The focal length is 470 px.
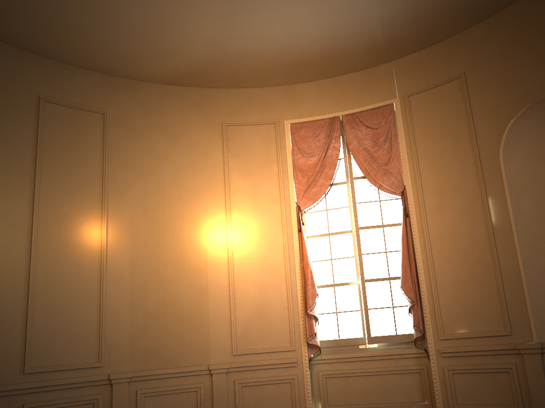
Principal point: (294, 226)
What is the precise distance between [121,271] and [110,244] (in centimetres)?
31

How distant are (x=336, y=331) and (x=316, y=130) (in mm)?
2440

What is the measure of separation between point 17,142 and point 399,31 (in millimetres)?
4145

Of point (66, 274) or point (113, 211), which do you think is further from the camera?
point (113, 211)

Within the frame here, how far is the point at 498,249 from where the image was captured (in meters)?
4.68

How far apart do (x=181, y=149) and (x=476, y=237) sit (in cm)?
349

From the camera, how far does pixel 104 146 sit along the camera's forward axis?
208 inches

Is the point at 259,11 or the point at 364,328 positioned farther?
the point at 364,328

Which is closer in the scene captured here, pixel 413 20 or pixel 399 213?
pixel 413 20

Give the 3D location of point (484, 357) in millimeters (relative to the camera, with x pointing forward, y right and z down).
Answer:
(4625, 1865, 1296)

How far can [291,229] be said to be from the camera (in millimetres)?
5602

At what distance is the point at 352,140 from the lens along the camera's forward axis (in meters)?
5.69

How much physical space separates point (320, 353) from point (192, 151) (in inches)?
111

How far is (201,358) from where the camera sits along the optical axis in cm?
515

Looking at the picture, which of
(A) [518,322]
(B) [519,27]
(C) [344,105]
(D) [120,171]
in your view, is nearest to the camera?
(A) [518,322]

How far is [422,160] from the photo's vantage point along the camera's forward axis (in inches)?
209

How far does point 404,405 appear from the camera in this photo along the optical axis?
5.10m

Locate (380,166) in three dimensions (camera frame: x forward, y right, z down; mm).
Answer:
(5533, 1014, -695)

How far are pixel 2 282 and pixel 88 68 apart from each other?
256cm

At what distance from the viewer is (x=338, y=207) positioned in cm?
579

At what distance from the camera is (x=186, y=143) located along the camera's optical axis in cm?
571

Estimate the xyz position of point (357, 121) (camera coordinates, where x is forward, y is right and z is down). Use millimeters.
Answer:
(5759, 776, -1276)

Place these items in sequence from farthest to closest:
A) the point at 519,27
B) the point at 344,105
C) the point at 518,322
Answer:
the point at 344,105 → the point at 519,27 → the point at 518,322
